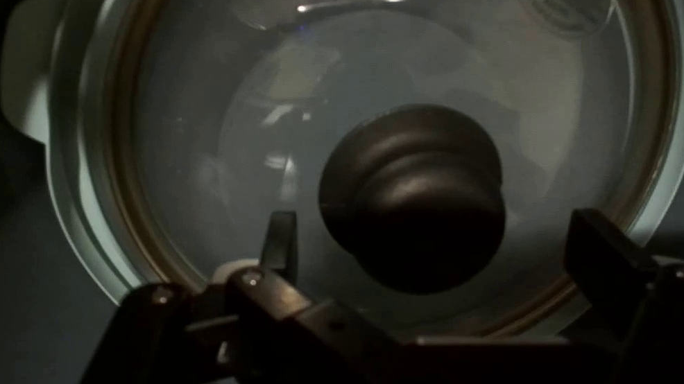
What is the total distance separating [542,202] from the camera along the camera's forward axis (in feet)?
0.626

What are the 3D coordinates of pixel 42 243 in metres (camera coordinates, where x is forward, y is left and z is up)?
(0.179, 0.105, -0.018)

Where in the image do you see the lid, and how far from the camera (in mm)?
(379, 62), 173 mm

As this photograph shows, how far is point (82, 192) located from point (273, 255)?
0.073 m

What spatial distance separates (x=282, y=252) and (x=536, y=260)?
4.37 inches

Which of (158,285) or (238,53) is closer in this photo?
(158,285)

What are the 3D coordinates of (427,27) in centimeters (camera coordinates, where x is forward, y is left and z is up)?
(17.1, -2.9, 5.6)

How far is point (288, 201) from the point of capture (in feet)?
0.600

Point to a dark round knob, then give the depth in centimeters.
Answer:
(413, 196), 14.8 centimeters

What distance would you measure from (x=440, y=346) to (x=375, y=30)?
4.51 inches

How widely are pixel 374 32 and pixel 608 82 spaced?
8.4cm

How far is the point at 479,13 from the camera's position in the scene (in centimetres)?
17.0

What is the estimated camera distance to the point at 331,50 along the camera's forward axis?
0.170 metres

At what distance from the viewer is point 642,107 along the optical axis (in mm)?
178

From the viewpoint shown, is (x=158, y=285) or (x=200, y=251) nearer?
(x=158, y=285)

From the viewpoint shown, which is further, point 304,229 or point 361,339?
point 304,229

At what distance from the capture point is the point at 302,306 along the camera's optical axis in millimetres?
101

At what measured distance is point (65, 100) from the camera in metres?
0.149

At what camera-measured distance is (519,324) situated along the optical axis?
0.192 metres
